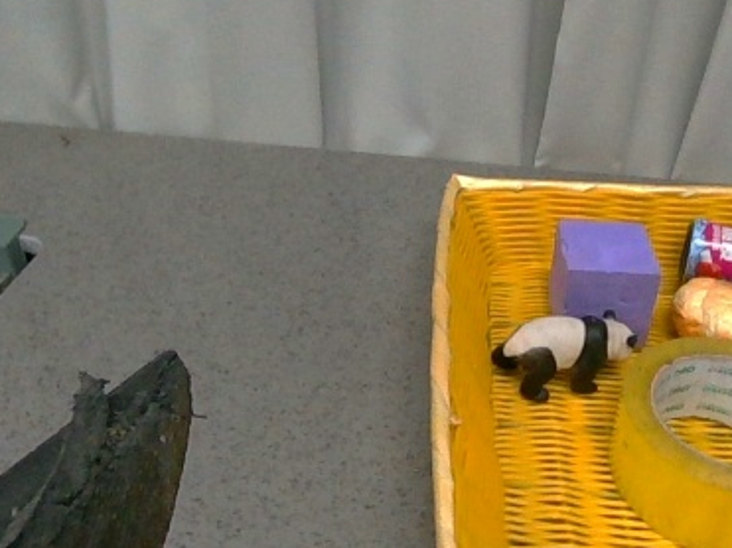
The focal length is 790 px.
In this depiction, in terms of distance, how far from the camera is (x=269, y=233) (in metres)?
0.630

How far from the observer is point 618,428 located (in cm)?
41.2

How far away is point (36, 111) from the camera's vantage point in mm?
775

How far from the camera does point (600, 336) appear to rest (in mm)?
458

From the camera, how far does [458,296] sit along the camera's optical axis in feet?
1.586

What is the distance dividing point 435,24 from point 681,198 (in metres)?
0.252

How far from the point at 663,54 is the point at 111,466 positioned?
2.159 feet

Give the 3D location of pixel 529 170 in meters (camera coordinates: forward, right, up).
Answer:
(0.712, 0.151, 0.095)

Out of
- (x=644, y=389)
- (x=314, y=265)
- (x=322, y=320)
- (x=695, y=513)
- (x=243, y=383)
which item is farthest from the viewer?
(x=314, y=265)

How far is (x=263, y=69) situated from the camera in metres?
0.707

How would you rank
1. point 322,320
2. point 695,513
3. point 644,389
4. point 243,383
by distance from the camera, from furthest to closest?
1. point 322,320
2. point 243,383
3. point 644,389
4. point 695,513

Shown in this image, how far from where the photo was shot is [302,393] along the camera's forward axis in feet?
1.602

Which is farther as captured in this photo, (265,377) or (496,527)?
(265,377)

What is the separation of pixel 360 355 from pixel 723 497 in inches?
9.31

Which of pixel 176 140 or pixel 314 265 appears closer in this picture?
pixel 314 265

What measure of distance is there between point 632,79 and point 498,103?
0.117 meters

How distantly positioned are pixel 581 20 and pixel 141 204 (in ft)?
1.280

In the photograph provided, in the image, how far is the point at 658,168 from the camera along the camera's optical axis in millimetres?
702

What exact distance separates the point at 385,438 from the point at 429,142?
1.143 feet

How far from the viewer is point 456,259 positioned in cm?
50.7

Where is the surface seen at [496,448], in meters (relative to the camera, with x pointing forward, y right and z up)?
(0.439, 0.073, -0.097)

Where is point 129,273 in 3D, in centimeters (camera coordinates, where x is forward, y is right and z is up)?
(59.2, -17.1, 0.1)

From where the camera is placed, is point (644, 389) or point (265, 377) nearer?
point (644, 389)
